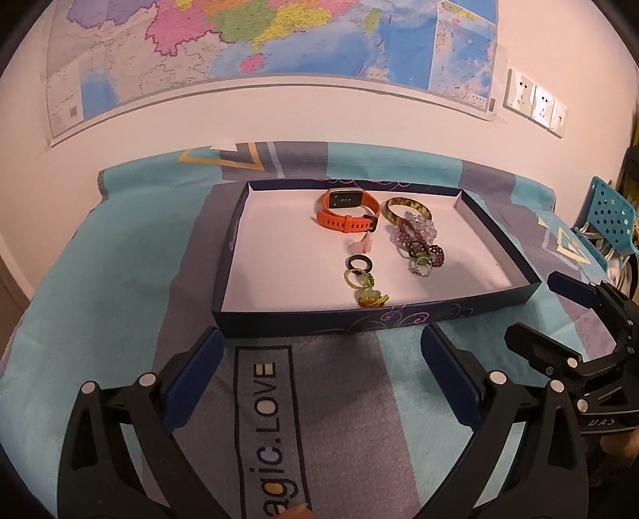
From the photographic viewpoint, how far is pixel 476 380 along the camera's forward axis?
64 mm

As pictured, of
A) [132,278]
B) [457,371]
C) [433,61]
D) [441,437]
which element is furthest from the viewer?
[433,61]

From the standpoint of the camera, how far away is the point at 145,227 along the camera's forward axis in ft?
0.82

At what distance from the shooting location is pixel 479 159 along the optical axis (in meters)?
0.39

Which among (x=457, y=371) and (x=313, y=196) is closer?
(x=457, y=371)

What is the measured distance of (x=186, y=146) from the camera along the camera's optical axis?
0.34 metres

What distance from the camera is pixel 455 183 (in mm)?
399

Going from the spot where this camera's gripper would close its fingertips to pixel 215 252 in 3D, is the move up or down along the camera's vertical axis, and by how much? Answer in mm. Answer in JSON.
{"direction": "up", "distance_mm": 40}

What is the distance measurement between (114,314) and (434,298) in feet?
0.94

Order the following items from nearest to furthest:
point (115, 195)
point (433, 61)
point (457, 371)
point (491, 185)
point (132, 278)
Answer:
point (457, 371)
point (132, 278)
point (433, 61)
point (115, 195)
point (491, 185)

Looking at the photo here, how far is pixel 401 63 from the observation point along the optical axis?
0.28 m

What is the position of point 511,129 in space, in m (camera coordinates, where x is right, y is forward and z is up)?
(0.392, 0.342, 0.265)

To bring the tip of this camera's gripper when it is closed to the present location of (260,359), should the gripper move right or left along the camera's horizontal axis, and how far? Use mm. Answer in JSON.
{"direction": "left", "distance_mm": 41}

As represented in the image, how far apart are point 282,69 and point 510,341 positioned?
0.40 m

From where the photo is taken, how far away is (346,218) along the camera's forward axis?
9.59 inches

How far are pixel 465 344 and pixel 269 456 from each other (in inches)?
6.44

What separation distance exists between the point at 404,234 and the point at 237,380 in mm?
200

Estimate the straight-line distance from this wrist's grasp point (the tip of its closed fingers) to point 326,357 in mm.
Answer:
42

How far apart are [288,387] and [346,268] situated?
0.12 m

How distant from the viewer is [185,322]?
0.16 m

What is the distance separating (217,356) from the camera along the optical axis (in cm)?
9.8

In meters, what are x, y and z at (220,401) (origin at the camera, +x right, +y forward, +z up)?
(-0.063, 0.125, -0.090)

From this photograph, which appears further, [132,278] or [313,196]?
[313,196]

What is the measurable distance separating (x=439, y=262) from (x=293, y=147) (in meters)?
0.27

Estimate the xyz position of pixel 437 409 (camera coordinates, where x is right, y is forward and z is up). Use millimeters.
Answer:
(77, 127, -101)

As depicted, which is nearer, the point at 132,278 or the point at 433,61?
the point at 132,278

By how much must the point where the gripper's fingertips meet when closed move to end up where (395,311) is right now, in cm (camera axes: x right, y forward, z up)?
(5.0, 2.5, -0.1)
